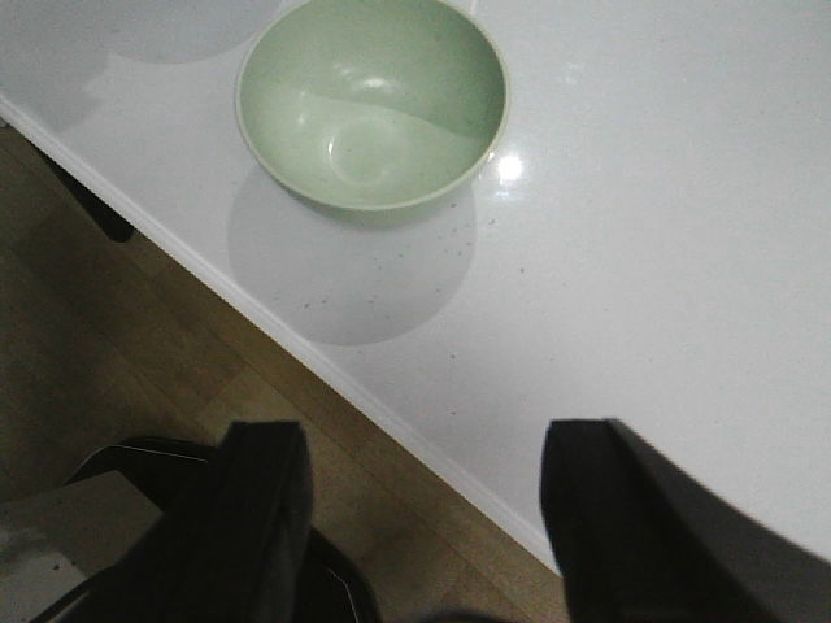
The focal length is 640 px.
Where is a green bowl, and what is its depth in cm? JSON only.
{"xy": [373, 100], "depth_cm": 37.4}
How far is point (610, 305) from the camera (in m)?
0.338
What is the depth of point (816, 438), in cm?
31.5
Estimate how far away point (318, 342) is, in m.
0.330
